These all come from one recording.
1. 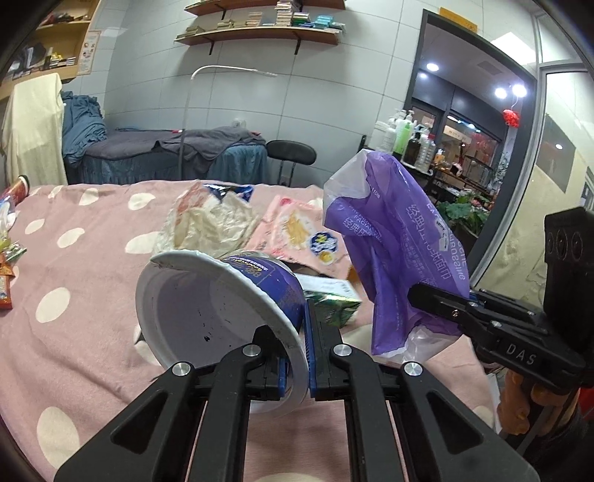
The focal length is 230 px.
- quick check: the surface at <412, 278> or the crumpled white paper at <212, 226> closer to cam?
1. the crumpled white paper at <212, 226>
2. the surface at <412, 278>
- 2. the surface at <412, 278>
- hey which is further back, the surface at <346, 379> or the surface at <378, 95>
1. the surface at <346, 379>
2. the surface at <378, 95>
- 2. the surface at <378, 95>
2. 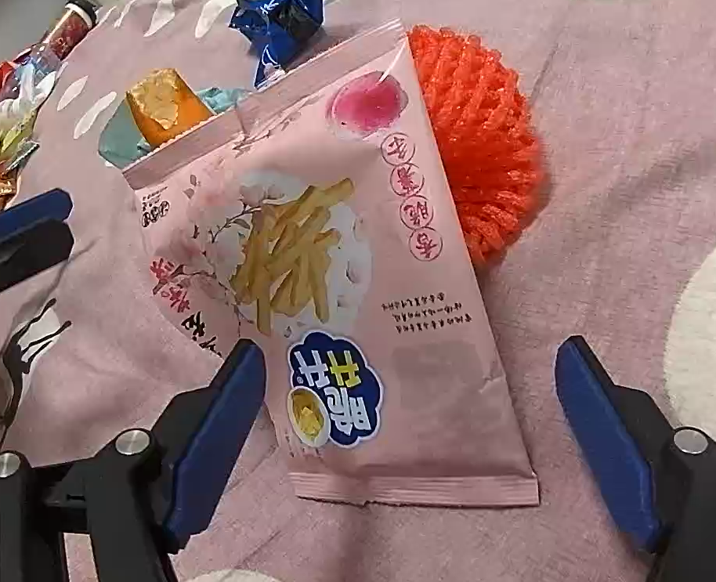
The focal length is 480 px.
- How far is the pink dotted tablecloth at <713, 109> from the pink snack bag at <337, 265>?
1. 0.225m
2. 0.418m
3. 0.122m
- 3. 0.122m
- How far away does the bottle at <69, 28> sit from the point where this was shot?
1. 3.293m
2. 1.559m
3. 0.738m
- 3. 0.738m
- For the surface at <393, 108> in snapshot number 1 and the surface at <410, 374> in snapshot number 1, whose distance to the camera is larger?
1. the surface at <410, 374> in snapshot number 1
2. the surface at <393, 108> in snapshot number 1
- 2. the surface at <393, 108> in snapshot number 1
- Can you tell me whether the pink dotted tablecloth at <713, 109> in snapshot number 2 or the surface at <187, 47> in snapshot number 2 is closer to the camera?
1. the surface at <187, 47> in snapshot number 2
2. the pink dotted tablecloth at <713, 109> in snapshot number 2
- 2. the pink dotted tablecloth at <713, 109> in snapshot number 2
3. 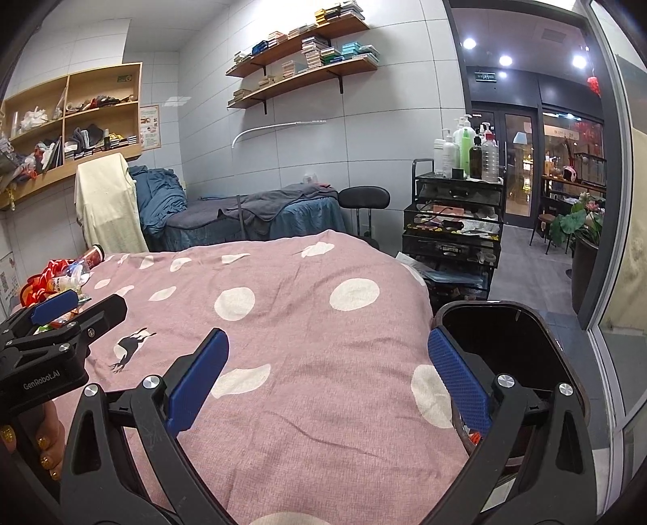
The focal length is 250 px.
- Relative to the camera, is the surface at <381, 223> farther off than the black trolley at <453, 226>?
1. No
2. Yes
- 2. Yes
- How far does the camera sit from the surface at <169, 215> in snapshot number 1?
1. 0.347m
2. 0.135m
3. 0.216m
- 3. 0.216m
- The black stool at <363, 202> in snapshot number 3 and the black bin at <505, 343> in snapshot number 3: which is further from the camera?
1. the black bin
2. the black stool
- 2. the black stool
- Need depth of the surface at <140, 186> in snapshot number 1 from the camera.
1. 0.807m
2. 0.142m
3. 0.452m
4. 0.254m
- 3. 0.452m
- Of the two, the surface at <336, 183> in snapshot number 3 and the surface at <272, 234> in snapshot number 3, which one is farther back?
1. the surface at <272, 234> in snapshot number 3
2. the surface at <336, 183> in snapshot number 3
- 2. the surface at <336, 183> in snapshot number 3
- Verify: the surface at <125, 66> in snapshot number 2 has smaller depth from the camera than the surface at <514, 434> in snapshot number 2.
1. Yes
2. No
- 2. No
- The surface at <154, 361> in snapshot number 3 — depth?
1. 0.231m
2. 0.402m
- 1. 0.231m
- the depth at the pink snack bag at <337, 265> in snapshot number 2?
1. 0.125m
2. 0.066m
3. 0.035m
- 1. 0.125m
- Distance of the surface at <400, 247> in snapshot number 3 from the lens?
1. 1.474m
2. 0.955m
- 1. 1.474m
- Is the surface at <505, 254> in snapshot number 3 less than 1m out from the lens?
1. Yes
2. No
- 2. No
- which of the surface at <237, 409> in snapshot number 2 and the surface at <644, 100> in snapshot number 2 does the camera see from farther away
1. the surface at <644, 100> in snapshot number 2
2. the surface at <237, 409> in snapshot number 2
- 1. the surface at <644, 100> in snapshot number 2
